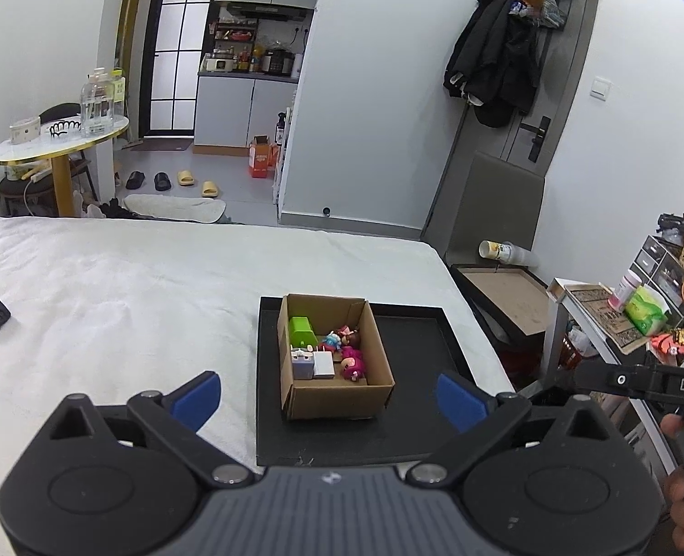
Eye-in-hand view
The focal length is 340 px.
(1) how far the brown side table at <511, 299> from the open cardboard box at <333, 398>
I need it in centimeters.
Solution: 73.3 centimeters
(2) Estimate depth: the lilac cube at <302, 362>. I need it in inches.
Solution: 20.1 inches
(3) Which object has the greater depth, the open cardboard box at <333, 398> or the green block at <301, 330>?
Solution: the green block
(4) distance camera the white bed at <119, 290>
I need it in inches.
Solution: 23.9 inches
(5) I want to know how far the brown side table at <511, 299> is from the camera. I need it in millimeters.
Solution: 942 millimeters
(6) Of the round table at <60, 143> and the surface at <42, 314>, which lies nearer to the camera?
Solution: the surface at <42, 314>
